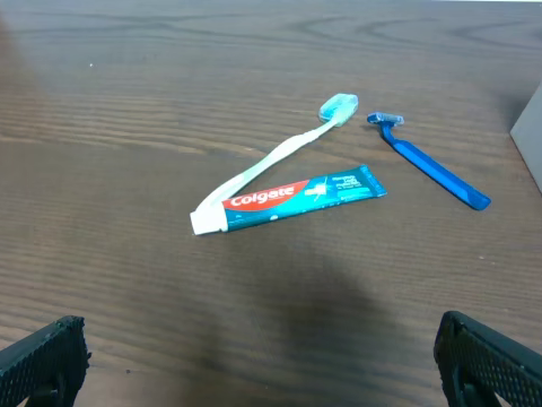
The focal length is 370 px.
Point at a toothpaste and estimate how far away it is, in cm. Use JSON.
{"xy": [314, 193], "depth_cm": 26.9}
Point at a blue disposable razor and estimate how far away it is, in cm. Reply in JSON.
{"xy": [387, 120], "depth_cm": 32.4}
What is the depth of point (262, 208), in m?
0.262
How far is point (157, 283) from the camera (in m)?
0.242
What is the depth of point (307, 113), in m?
0.354
